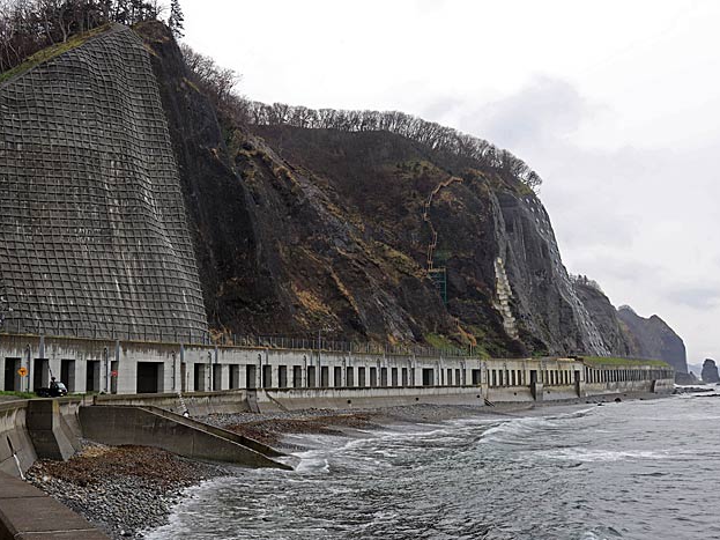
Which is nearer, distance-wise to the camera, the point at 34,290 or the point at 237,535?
the point at 237,535

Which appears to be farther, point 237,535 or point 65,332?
point 65,332

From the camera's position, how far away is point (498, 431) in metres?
57.5

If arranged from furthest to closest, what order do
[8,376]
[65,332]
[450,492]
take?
1. [65,332]
2. [8,376]
3. [450,492]

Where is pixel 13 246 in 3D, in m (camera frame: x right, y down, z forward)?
(-23.46, -1.56, 54.27)

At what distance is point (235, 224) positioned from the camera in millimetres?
78592

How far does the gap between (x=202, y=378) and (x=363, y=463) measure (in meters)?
22.3

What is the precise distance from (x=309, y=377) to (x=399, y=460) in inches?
1392

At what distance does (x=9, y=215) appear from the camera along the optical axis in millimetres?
55571

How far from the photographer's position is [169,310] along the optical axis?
59768 millimetres

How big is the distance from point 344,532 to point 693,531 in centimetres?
1080

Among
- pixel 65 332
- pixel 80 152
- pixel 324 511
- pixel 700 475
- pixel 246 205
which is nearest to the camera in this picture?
pixel 324 511

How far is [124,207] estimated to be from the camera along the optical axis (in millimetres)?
61786

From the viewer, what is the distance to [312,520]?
876 inches

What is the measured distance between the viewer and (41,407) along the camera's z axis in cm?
2550

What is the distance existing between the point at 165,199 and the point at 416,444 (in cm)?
3206

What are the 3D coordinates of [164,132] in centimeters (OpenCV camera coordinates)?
(-1717, -1209, 7074)

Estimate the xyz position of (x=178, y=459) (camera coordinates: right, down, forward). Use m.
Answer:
(-6.99, 7.30, 31.01)

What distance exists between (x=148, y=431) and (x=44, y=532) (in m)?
26.4

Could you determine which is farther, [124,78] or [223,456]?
[124,78]

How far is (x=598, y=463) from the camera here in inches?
1579

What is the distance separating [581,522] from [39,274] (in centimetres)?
4125

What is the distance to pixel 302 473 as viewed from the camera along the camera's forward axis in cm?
3157
